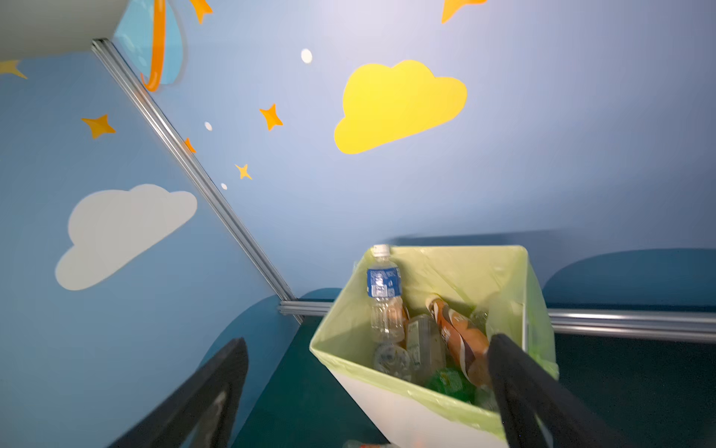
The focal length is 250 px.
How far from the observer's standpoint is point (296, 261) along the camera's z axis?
2.598 feet

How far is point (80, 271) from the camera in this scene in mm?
535

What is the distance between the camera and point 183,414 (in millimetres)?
66

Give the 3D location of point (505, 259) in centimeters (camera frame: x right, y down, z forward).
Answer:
(21.4, 7.0, 36.7)

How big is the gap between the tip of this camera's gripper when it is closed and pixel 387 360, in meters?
0.37

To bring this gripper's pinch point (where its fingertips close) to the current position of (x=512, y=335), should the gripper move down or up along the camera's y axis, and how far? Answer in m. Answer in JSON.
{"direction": "down", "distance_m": 0.090}

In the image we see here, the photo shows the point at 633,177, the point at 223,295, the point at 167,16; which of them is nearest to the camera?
the point at 633,177

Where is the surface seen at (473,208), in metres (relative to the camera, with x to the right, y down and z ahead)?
(0.212, 0.001, 0.467)

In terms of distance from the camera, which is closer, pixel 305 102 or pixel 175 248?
pixel 305 102

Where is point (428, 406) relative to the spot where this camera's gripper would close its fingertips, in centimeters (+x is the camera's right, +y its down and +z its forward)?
(7.7, 15.4, 18.2)

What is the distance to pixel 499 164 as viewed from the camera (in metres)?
0.41

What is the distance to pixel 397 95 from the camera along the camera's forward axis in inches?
16.09

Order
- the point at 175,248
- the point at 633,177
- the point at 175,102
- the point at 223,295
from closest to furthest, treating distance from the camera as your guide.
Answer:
the point at 633,177 < the point at 175,102 < the point at 175,248 < the point at 223,295

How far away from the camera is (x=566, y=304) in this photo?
49.7cm

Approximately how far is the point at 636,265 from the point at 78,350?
1052mm

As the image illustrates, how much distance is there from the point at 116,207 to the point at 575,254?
0.97 metres

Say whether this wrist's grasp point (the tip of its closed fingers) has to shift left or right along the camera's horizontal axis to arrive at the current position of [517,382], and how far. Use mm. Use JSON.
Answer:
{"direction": "right", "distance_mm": 49}

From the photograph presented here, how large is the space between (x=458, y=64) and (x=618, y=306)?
49.6cm

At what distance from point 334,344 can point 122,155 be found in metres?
0.67

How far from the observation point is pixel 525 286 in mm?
307

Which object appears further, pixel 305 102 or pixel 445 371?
pixel 305 102

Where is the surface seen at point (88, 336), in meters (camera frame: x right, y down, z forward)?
(-0.571, 0.254, 0.530)

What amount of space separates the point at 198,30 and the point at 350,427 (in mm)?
849

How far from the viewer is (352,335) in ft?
1.48

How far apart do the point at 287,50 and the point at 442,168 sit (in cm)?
33.6

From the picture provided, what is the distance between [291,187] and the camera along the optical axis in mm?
627

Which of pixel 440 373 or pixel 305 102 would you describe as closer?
pixel 440 373
